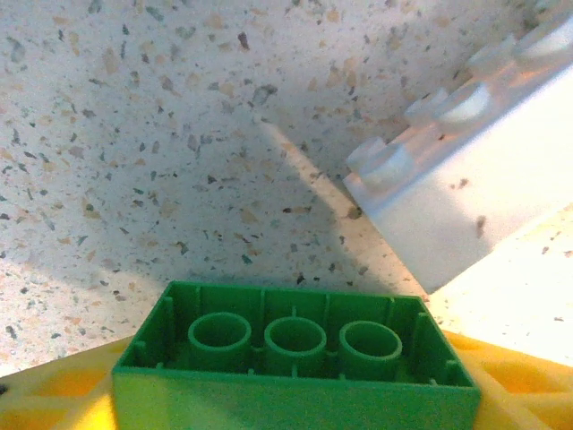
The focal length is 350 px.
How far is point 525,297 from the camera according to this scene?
96 mm

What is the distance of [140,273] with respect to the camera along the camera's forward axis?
0.312ft

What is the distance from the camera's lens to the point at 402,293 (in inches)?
3.78

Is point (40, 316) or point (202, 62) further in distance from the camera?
point (40, 316)

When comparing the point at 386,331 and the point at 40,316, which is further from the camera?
the point at 40,316

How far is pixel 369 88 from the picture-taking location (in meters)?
0.08

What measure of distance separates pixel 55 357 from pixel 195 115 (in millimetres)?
84

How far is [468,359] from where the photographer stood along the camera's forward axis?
2.81 inches

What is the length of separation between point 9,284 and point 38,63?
0.06 metres

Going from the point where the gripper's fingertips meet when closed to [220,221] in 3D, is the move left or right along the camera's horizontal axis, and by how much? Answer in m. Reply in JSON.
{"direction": "left", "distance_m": 0.019}

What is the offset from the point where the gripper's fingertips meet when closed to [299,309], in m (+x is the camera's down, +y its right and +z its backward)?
(-0.012, 0.002, 0.006)

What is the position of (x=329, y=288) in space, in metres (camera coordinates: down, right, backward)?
(0.019, 0.011, -0.096)

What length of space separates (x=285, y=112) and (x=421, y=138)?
0.106 ft

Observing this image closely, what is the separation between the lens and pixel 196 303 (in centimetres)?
8.7

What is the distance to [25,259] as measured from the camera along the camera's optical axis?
9.4 cm

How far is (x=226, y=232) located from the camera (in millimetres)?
91

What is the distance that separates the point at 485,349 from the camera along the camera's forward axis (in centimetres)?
7.6

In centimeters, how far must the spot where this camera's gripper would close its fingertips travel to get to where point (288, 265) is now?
2.2

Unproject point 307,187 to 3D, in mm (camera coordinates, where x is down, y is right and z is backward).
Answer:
(-8, 5, -88)

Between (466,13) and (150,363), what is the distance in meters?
0.10

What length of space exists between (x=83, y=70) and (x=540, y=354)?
144 mm

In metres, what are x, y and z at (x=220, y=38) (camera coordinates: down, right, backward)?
(-0.040, -0.015, -0.078)
